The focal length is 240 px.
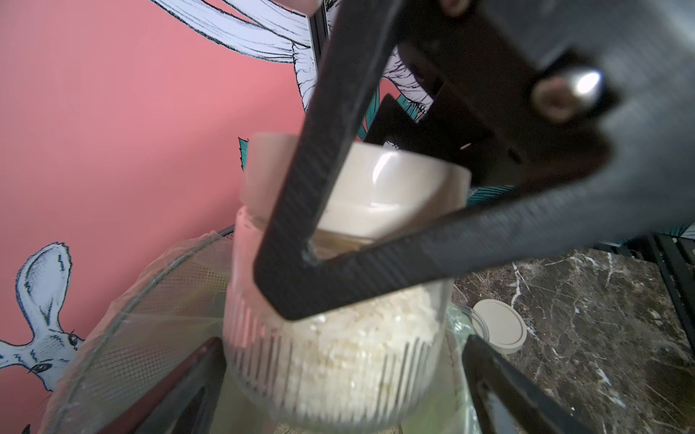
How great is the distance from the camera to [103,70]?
0.311 m

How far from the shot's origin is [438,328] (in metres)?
0.074

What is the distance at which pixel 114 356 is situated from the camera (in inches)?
7.62

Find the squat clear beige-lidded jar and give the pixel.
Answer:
[338,356]

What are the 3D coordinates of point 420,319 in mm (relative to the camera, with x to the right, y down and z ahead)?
(22, 29, 69)

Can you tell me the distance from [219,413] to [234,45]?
54.6 centimetres

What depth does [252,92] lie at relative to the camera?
0.501m

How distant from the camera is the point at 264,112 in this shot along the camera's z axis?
0.534 metres

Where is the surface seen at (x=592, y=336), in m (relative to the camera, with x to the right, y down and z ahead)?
(0.401, 0.188, 0.387)

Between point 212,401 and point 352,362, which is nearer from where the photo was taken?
point 352,362

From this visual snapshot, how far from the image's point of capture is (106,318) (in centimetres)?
19.8

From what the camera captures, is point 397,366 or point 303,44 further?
point 303,44

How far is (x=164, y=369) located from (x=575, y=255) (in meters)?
0.696

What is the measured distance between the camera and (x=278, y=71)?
21.47 inches

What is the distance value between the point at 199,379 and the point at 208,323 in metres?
0.212

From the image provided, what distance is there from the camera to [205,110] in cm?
42.7

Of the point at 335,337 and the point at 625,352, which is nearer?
the point at 335,337

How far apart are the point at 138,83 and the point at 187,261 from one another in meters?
0.275
